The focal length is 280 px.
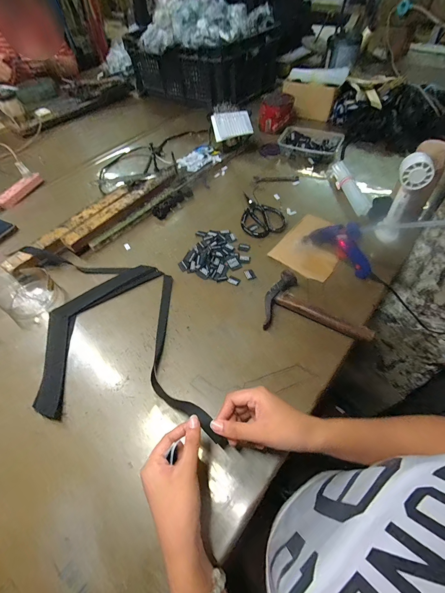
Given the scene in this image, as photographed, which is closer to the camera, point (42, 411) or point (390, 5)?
point (42, 411)

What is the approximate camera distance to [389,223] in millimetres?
595

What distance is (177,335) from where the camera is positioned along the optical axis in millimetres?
492

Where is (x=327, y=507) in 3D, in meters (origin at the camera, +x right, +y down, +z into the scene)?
(0.118, 0.239, 0.313)

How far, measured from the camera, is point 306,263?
0.572 metres

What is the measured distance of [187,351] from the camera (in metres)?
0.474

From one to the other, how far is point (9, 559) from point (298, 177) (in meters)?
0.896

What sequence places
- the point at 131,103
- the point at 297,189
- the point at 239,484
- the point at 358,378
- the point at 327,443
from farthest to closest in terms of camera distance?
the point at 131,103
the point at 358,378
the point at 297,189
the point at 239,484
the point at 327,443

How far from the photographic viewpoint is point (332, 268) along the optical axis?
1.845 ft

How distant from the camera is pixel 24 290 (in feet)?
1.821

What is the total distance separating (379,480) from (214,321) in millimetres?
319

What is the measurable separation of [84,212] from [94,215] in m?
0.030

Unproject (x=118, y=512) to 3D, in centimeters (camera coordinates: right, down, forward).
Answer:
(-13.1, 27.2, 34.8)

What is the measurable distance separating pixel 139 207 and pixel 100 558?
2.078 ft

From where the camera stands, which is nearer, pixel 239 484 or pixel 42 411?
pixel 239 484

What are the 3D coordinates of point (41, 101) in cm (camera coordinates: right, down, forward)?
(-83.2, -89.4, 127.1)

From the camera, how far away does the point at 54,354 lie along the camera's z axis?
0.475 meters

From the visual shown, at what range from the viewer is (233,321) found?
19.80 inches

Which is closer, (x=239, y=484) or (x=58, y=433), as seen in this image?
(x=239, y=484)

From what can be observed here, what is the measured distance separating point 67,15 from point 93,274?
2213 millimetres

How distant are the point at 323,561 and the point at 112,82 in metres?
1.524

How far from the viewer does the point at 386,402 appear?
887 millimetres

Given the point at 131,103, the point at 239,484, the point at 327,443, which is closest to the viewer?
the point at 327,443
